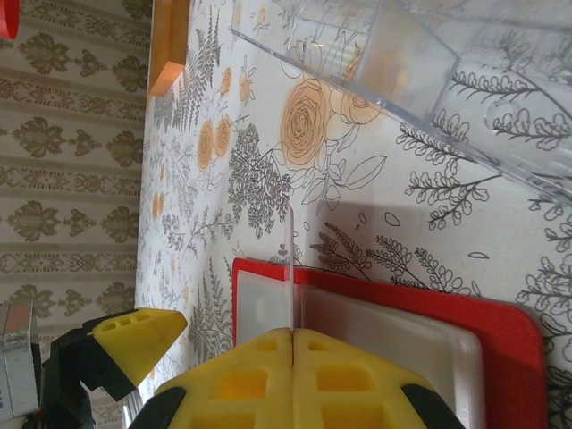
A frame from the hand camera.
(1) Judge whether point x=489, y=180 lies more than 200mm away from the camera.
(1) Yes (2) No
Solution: 2
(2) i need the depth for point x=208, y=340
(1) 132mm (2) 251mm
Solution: 2
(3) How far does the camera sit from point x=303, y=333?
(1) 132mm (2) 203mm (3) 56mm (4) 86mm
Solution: 4
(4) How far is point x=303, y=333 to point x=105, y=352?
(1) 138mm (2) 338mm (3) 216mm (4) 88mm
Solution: 3
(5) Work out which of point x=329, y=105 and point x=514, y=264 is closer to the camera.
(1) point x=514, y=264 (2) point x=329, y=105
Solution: 1
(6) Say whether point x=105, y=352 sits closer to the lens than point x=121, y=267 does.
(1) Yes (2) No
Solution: 1
